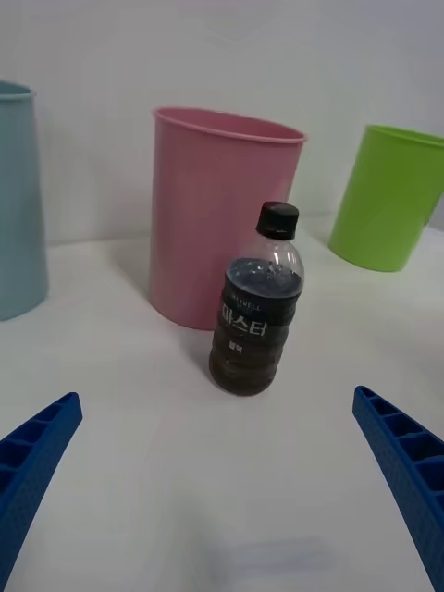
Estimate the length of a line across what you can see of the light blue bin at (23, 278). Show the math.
Physical size ≈ 23.7 cm
Edge pixels: (24, 87), (24, 313)
Size in pixels = 313 - 87 = 226 px
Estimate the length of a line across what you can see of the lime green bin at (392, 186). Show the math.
Physical size ≈ 26.8 cm
Edge pixels: (369, 268), (413, 132)
Size in pixels = √((413 - 369)² + (268 - 132)²) = 143 px
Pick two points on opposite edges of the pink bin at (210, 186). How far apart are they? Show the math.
Physical size ≈ 26.7 cm
Edge pixels: (199, 329), (231, 115)
Size in pixels = √((231 - 199)² + (329 - 115)²) = 216 px
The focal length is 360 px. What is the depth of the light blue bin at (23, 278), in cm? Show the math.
Depth = focal length · physical size / size in pixels = 360 · 23.7 / 226 = 37.8 cm
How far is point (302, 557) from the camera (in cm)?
23.3
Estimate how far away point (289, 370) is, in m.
0.40
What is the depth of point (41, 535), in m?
0.23
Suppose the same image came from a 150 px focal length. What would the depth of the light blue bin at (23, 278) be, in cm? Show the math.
Depth = focal length · physical size / size in pixels = 150 · 23.7 / 226 = 15.7 cm
